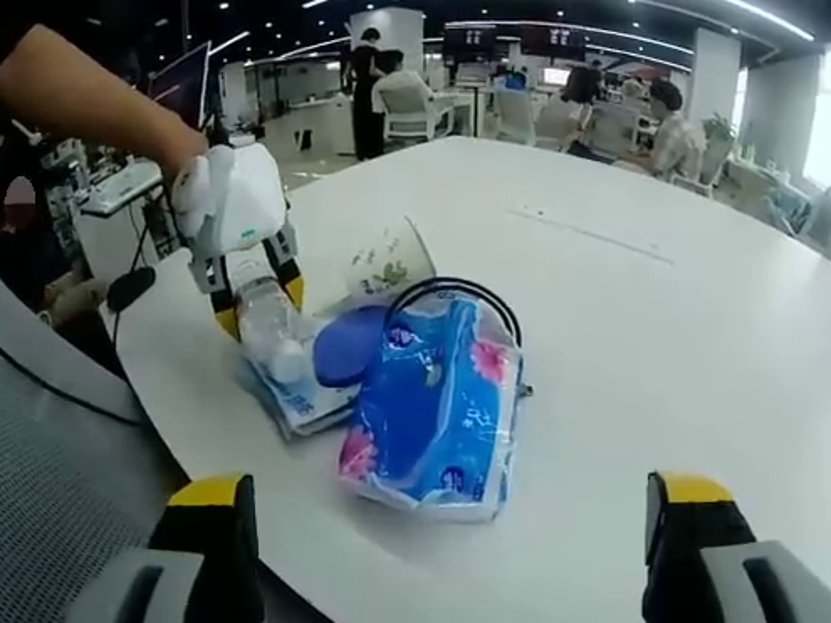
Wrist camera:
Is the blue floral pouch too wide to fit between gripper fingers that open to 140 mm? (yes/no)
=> No
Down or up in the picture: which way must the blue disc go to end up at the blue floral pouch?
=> Down
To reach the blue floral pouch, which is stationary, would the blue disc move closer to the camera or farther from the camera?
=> Closer
